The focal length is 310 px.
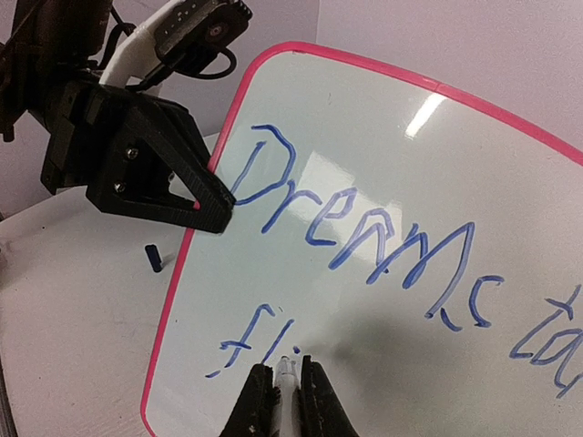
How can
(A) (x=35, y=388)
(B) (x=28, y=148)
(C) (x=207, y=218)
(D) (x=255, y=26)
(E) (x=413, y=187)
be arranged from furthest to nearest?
1. (D) (x=255, y=26)
2. (B) (x=28, y=148)
3. (A) (x=35, y=388)
4. (C) (x=207, y=218)
5. (E) (x=413, y=187)

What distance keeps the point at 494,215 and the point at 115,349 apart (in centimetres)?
34.3

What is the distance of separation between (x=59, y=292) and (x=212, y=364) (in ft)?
0.929

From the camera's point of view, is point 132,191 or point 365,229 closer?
point 365,229

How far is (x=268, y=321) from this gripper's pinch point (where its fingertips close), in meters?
0.058

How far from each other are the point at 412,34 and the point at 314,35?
0.247m

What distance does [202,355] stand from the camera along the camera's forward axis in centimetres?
17.0

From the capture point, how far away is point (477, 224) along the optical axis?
0.111 meters

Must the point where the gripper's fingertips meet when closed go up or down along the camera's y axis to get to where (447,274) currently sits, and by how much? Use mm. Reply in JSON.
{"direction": "up", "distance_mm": 28}

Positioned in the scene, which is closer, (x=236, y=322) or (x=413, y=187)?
(x=413, y=187)

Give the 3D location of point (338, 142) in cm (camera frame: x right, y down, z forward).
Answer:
(2.4, -3.4, 13.5)

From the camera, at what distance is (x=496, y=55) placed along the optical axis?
36.1 cm

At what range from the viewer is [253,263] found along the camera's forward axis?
0.154 metres

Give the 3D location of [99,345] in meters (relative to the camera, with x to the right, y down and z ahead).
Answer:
(-0.199, 0.137, 0.278)

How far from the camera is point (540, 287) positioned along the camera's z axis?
98 millimetres

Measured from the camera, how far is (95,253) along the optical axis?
36.8cm

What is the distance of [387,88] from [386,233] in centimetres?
6.3

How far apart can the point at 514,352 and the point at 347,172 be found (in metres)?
0.110

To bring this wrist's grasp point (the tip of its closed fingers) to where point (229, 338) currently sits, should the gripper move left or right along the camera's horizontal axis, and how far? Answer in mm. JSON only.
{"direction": "left", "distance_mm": 33}

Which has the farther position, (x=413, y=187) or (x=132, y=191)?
(x=132, y=191)

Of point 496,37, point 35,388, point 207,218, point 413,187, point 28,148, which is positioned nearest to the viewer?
point 413,187

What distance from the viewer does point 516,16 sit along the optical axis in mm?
303

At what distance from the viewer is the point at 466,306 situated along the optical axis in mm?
112

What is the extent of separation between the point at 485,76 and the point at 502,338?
459 mm

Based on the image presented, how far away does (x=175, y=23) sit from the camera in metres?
0.138

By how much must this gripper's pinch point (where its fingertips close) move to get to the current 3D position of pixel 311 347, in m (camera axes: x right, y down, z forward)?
(0.011, 0.011, 0.048)

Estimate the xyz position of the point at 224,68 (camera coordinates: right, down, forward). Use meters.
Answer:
(-0.116, -0.288, 0.551)
